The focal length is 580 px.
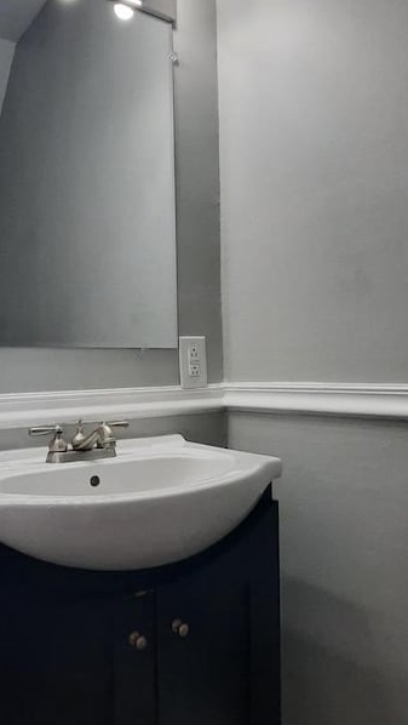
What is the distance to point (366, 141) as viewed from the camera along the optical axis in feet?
3.87

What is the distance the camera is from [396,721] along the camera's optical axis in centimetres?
112

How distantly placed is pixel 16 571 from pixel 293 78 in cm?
116

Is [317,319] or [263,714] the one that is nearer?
[263,714]

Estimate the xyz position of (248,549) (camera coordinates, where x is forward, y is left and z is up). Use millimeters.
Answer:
(1023, -76, -332)

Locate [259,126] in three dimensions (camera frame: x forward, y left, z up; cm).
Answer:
(142, -12, 55)

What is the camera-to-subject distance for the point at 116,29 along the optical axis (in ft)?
4.61

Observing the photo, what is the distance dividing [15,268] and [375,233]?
0.73 m

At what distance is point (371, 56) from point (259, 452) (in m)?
0.85

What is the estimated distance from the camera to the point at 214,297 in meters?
1.52

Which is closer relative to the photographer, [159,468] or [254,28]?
[159,468]

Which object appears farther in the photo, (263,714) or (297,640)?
(297,640)

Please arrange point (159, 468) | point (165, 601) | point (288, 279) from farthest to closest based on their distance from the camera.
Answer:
point (288, 279) > point (159, 468) > point (165, 601)

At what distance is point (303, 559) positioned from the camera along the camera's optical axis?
1.30 metres

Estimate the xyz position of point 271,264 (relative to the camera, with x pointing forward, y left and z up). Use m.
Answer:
(1.40, -0.15, 0.22)

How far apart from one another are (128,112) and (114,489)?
0.91 m

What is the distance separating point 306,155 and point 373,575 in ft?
2.88

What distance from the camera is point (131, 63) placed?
4.70ft

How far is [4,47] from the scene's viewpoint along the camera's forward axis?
3.99 feet

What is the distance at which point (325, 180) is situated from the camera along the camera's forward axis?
1.26m

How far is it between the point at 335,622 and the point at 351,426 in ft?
1.37

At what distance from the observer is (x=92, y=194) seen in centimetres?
136

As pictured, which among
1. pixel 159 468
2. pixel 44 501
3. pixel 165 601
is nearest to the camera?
pixel 44 501
